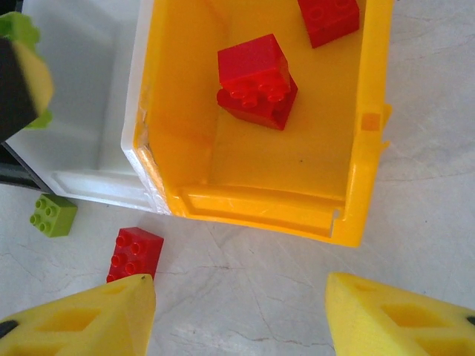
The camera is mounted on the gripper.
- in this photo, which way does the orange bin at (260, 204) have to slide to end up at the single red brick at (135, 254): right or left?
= left
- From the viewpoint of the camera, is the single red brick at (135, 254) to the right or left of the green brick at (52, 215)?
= right
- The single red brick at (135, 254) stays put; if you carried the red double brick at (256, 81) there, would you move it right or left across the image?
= left
